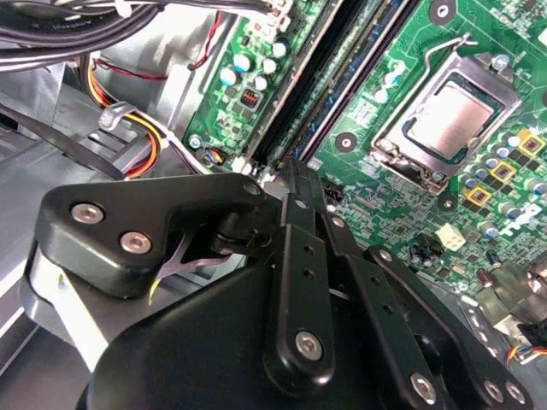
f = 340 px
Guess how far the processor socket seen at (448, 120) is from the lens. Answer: 17.4 cm.
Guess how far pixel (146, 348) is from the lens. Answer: 5.8 cm.
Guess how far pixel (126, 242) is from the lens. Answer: 7.3 cm.
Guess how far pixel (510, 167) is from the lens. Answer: 18.2 cm.
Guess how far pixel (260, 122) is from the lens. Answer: 18.0 cm.
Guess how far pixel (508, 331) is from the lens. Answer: 21.3 cm.
